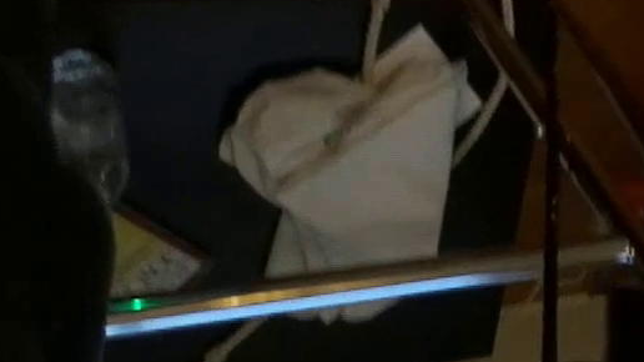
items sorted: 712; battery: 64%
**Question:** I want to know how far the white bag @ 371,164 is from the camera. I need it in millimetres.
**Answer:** 960 mm

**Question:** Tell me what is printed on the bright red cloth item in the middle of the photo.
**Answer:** The cloth item in the middle is off-white, not bright red.

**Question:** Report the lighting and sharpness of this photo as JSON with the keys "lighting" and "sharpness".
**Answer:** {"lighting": "dim", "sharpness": "blurry"}

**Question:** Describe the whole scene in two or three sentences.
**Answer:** A crumpled off-white cloth item, which looks like a bag with cord-like handles, lies on a dark surface. A clear plastic bottle and a partly hidden yellowish item with a reddish edge are on the left. A shiny metal bar crosses the lower part of the view, with brownish areas on the right.

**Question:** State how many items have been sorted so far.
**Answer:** 712 items

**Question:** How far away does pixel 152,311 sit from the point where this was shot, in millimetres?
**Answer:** 533 mm

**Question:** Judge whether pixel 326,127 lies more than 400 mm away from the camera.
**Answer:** yes

